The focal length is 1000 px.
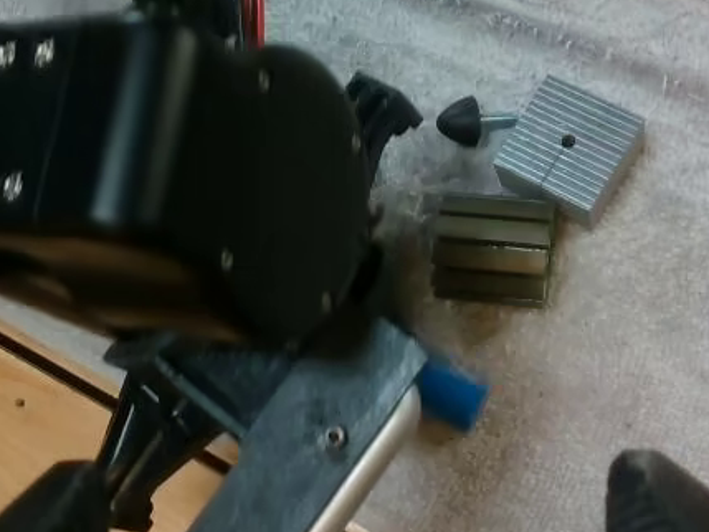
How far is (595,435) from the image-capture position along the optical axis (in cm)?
36.9

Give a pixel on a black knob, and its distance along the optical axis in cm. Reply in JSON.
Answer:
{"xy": [463, 123], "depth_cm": 39.3}

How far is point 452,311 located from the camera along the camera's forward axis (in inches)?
15.27

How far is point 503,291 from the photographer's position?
362 millimetres

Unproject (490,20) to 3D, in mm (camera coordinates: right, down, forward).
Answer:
(55, -99, 409)

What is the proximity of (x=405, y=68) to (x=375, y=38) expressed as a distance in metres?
0.019

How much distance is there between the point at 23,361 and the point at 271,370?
0.222m

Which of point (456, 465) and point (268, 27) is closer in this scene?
point (456, 465)

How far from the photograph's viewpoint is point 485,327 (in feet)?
1.261

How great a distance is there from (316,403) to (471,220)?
0.149m

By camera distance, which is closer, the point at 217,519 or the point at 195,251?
the point at 195,251

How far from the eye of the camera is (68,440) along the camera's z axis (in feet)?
1.341

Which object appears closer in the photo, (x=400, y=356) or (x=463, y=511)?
(x=400, y=356)

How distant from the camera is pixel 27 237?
6.40 inches

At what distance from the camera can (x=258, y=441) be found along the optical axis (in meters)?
0.233

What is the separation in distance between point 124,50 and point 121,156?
0.67 inches

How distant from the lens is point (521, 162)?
368mm

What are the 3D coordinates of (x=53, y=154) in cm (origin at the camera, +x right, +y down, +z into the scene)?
(-4.8, -1.8, 15.9)
